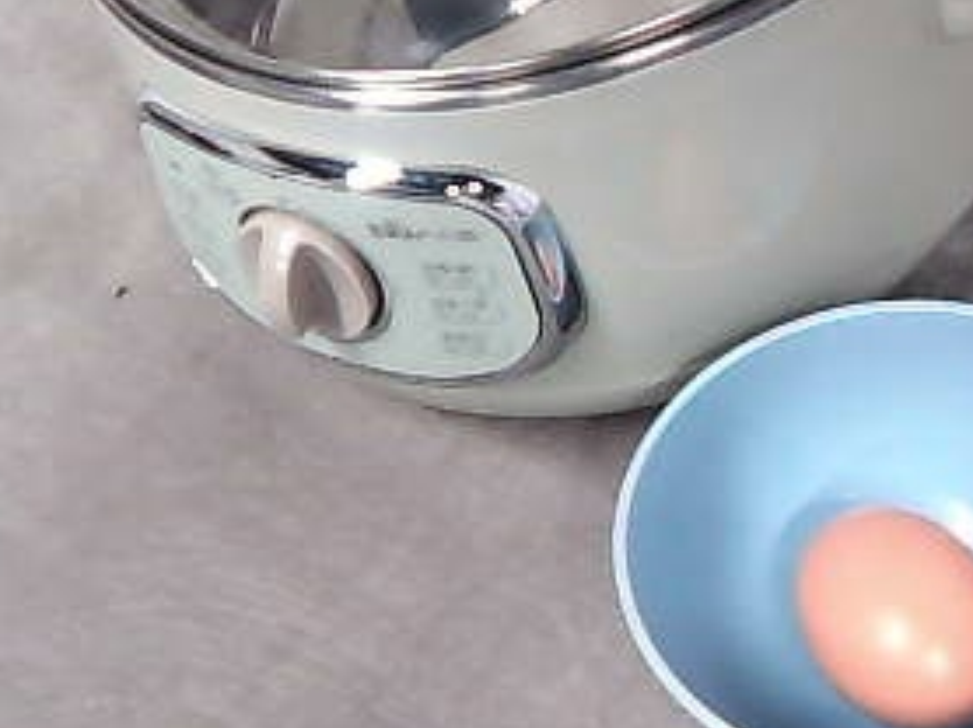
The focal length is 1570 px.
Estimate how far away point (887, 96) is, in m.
0.346
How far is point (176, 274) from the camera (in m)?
0.508
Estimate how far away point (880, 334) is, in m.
0.365
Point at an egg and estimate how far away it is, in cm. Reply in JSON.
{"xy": [911, 617], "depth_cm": 34.7}
